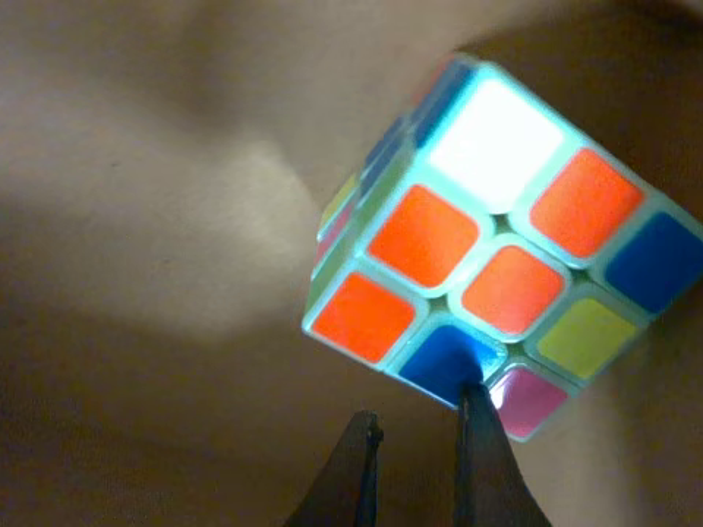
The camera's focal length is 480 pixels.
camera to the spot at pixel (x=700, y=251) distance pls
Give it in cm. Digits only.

8.7

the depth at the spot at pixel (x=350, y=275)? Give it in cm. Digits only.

9.5

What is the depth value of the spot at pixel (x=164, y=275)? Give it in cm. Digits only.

15.0

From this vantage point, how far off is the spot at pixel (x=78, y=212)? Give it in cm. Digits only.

14.2

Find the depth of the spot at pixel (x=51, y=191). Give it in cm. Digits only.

13.9

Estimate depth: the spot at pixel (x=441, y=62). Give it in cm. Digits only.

12.1

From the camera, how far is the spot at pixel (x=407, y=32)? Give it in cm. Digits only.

11.9

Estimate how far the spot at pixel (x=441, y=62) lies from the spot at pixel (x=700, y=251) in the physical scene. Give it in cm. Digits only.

7.4

